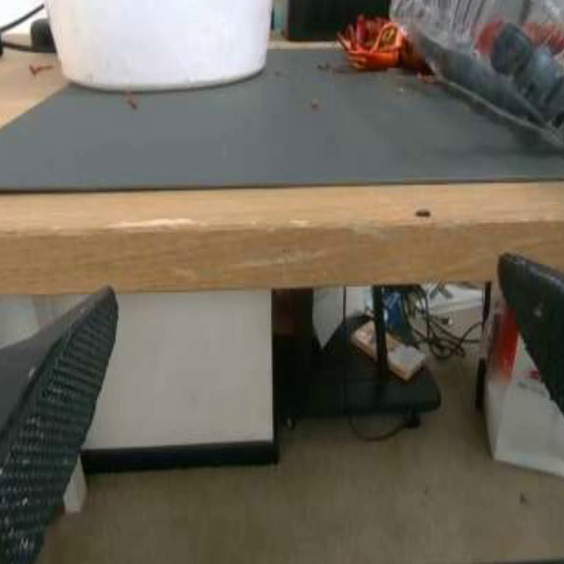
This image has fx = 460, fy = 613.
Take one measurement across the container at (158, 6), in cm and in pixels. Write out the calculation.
Real span ~ 18.3 cm
Opposite edges: (44, 0), (270, 12)
Apparent span = sqrt((270 - 44)**2 + (12 - 0)**2) = 226 px
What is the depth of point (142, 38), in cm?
34.5
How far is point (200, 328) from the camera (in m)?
0.999
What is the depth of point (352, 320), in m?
1.374
